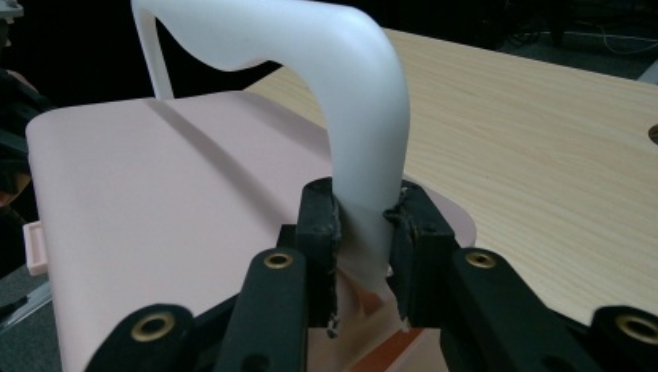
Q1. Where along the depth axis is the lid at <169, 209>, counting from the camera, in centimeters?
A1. Its depth is about 13.2 cm.

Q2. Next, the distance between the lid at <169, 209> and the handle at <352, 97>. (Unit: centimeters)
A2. About 9.1 cm.

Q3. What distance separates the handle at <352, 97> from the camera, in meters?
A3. That's 0.075 m.

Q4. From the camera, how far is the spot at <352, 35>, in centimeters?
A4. Approximately 7.2 cm.

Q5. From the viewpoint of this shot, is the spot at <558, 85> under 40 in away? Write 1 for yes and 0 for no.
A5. 1

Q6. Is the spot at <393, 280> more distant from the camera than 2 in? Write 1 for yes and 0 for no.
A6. 1

